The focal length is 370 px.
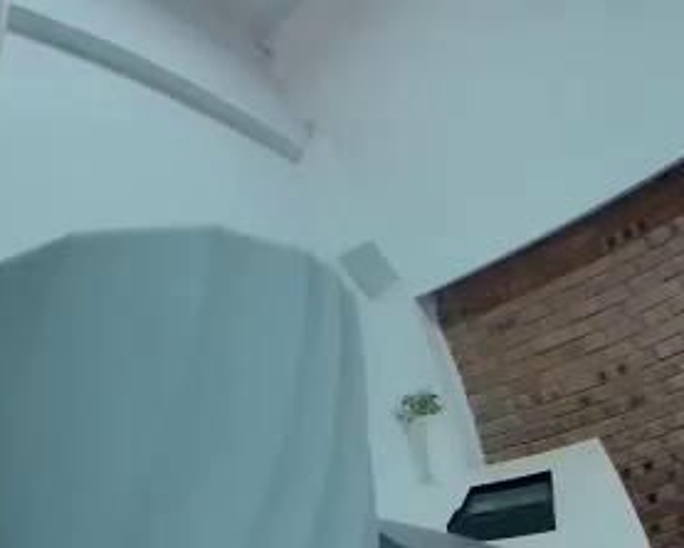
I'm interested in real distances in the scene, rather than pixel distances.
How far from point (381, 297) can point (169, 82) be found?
1048 mm

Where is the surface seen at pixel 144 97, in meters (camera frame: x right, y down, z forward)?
(-0.509, -0.523, 0.907)

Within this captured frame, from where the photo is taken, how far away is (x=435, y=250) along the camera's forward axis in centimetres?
147.4

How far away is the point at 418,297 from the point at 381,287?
147 millimetres

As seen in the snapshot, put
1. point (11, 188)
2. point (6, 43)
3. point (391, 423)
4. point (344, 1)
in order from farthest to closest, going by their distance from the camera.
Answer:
point (344, 1), point (391, 423), point (6, 43), point (11, 188)

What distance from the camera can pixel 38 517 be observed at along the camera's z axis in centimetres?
3.8

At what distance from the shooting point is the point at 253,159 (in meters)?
1.274

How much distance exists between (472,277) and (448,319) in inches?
7.25

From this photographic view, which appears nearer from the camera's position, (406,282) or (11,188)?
(11,188)

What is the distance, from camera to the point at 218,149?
3.620ft

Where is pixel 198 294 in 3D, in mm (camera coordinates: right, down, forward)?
(-23, 3, 57)

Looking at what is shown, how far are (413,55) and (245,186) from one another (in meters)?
0.991

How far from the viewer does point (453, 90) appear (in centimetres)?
149.4

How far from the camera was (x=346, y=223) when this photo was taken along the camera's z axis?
1.432m

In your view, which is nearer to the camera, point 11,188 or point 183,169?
point 11,188

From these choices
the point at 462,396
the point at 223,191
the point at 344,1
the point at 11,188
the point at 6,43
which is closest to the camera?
the point at 11,188

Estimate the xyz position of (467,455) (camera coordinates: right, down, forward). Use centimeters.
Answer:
(48.3, 61.6, 131.9)

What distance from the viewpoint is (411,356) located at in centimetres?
139.9

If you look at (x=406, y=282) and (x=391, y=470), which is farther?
(x=406, y=282)

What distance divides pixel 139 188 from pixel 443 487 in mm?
1244

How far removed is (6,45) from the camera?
55.2cm

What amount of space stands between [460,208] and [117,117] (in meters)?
1.178

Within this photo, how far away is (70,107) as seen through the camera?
65.1 cm
